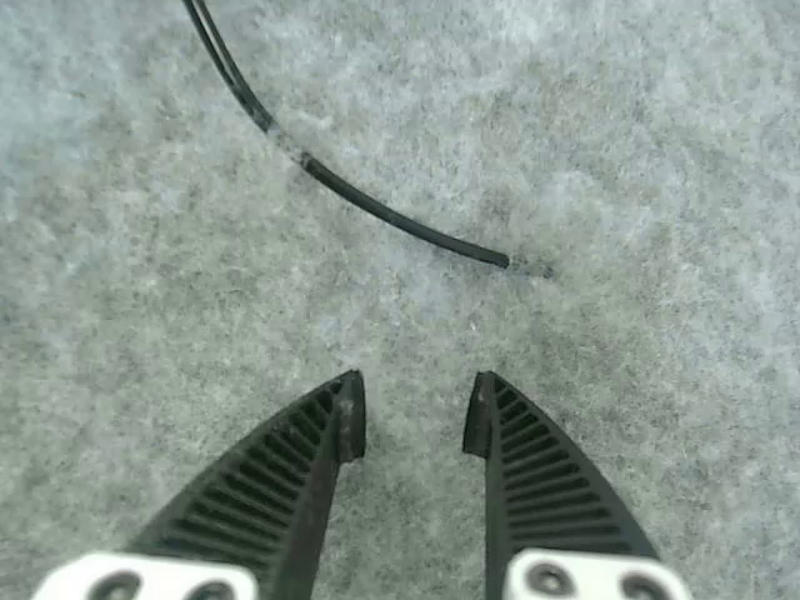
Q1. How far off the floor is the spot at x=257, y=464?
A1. ~1.2 inches.

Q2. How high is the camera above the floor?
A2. ~5.0 inches.

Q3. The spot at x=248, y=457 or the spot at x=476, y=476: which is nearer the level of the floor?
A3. The spot at x=476, y=476.

